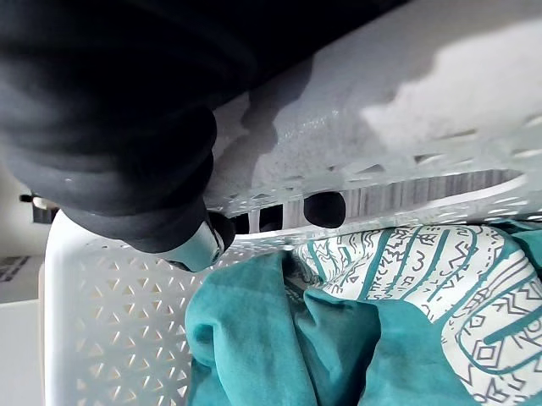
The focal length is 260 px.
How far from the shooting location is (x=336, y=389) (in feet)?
0.462

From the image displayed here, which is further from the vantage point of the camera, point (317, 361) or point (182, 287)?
point (182, 287)

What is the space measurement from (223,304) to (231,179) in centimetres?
10.5

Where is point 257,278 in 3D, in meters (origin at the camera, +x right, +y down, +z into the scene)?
(-0.004, 0.044, 0.170)

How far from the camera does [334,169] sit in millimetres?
67

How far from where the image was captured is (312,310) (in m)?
0.155

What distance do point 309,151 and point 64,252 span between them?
12.9 centimetres

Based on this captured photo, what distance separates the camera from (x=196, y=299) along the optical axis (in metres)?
0.161

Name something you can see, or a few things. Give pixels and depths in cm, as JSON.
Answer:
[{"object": "teal cloth", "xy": [279, 346], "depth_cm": 14.3}]

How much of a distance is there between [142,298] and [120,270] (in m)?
0.023

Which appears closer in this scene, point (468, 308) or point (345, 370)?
point (468, 308)

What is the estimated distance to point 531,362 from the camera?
97 mm

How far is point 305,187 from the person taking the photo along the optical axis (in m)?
0.080

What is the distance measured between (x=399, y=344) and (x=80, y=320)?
0.548 feet

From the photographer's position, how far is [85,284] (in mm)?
135

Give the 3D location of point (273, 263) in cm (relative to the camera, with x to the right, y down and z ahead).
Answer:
(0.7, 3.6, 18.2)

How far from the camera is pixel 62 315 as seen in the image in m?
0.126

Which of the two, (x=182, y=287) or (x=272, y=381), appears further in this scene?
(x=182, y=287)
